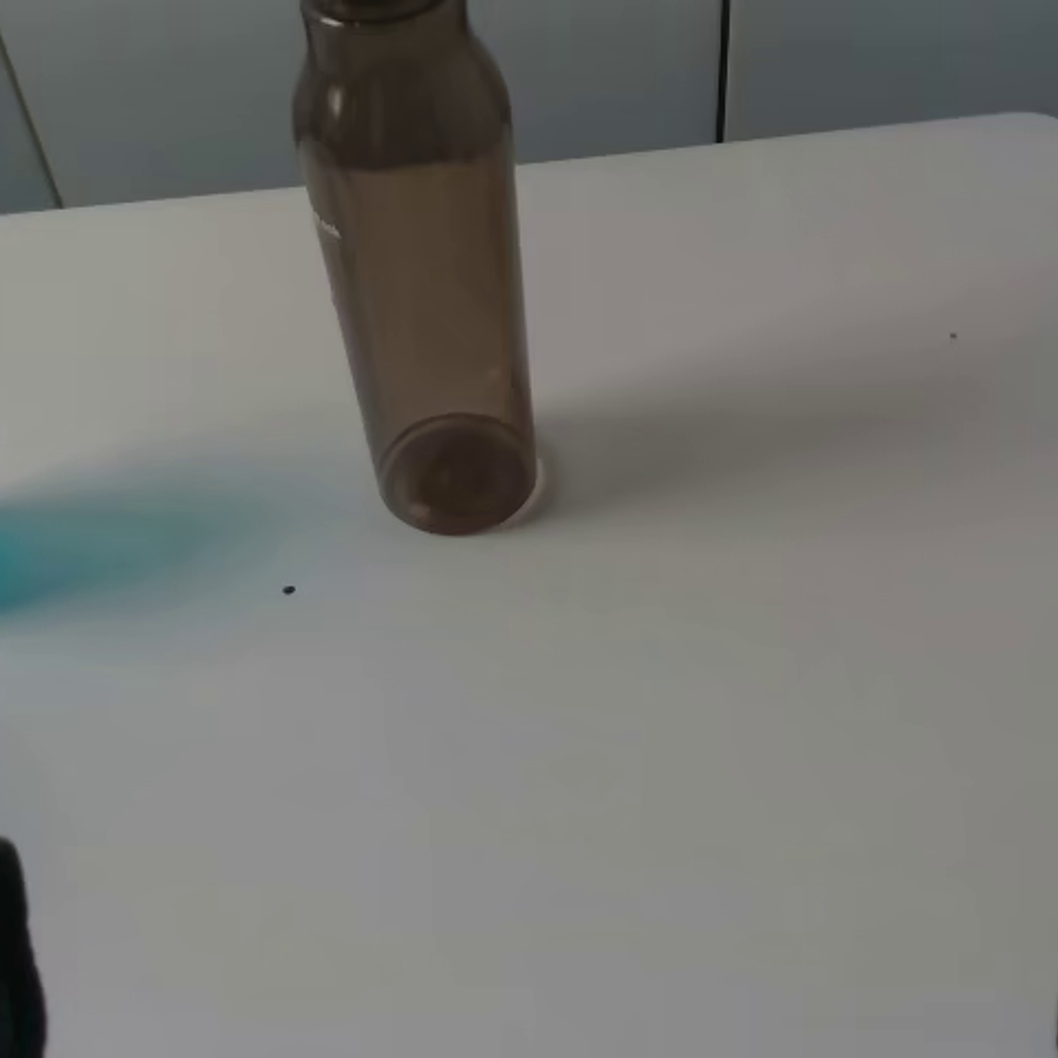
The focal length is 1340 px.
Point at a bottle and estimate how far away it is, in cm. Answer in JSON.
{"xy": [404, 142], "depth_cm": 39.0}
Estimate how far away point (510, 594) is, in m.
0.487
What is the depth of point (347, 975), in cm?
39.3
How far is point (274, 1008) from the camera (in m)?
0.388
